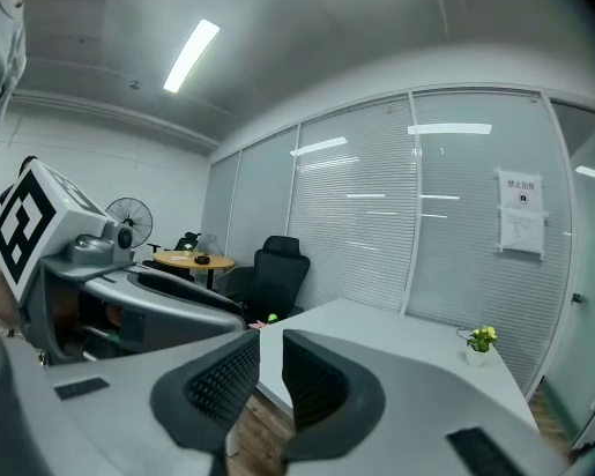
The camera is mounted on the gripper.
tabletop pixel = 388,333
